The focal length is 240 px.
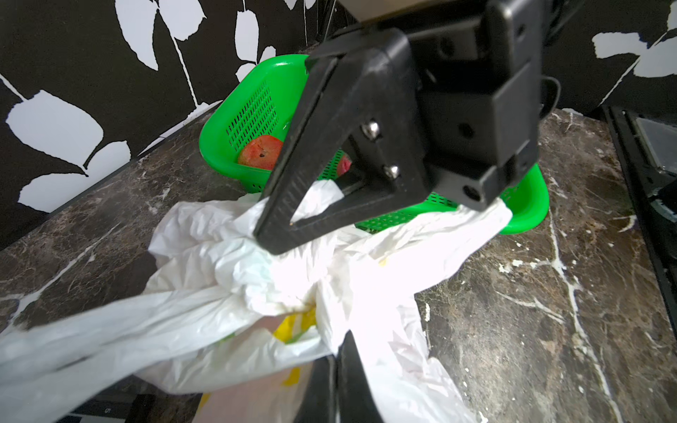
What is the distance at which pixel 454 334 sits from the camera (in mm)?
248

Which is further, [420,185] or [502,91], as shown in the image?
[420,185]

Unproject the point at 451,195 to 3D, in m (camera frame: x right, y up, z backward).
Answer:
(0.052, 0.004, -0.104)

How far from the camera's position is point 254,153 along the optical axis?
11.58 inches

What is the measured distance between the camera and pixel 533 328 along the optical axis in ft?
0.837

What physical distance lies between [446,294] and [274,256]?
24.4 centimetres

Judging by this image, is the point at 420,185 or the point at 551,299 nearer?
the point at 420,185

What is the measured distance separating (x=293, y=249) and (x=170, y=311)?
0.169 ft

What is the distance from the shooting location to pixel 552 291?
0.281 metres

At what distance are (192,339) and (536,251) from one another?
0.391 meters

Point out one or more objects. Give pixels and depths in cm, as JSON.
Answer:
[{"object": "knot", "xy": [289, 293], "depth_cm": 9.3}]

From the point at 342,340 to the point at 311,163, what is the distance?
6.0 cm

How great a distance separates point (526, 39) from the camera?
6.7 centimetres

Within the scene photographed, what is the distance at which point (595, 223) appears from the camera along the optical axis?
0.344 metres

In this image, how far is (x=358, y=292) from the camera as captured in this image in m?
0.092

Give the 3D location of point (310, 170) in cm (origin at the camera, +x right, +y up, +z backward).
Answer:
(-0.9, 1.3, -9.3)

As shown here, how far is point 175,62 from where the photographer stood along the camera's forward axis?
15.85 inches

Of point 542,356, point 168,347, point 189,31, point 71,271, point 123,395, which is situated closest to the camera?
point 168,347
